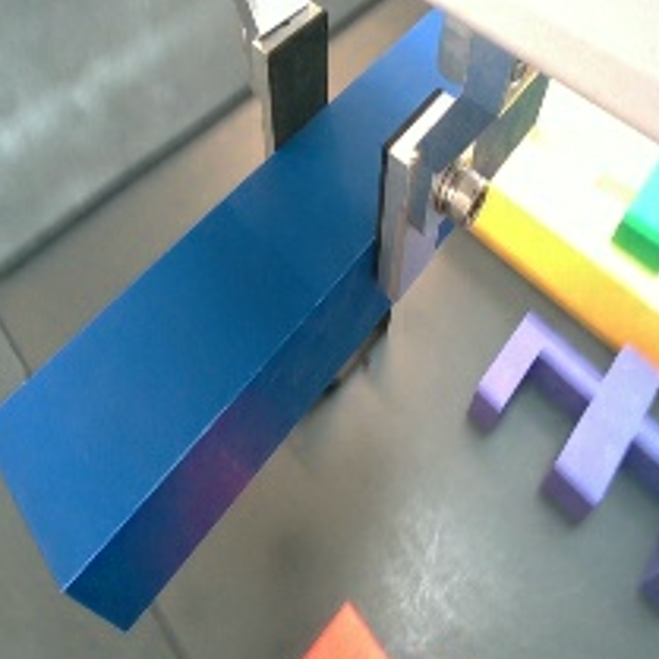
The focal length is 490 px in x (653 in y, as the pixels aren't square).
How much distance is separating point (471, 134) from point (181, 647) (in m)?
0.292

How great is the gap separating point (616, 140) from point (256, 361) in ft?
1.469

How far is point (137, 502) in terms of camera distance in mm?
96

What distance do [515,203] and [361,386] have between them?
0.170m

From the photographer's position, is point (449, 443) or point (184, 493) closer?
point (184, 493)

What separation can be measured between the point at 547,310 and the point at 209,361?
0.372 m

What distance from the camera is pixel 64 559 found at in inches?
3.63

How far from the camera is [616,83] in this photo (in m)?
0.054

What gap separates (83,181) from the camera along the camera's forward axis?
45.5cm

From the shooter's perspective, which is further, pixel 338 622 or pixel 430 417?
pixel 430 417

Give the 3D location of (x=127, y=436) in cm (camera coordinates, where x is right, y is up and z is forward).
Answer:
(-4.2, -1.7, 10.2)

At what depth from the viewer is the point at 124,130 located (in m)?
0.472

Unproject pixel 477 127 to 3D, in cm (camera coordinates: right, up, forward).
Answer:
(3.3, 3.4, 11.0)

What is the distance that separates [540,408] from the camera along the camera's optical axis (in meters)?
0.380

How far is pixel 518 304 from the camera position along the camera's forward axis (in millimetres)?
421

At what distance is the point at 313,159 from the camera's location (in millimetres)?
140

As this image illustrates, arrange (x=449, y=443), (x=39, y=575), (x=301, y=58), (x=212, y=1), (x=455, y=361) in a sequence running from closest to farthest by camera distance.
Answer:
(x=301, y=58) < (x=39, y=575) < (x=449, y=443) < (x=455, y=361) < (x=212, y=1)

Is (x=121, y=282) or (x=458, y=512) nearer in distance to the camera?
(x=458, y=512)

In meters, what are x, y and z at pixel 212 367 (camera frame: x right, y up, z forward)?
(-0.026, -0.006, 0.110)

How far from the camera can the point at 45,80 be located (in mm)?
436

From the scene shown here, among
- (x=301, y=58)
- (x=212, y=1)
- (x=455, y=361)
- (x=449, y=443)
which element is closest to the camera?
(x=301, y=58)

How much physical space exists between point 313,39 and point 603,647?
0.323 m

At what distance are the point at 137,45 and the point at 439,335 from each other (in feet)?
1.181
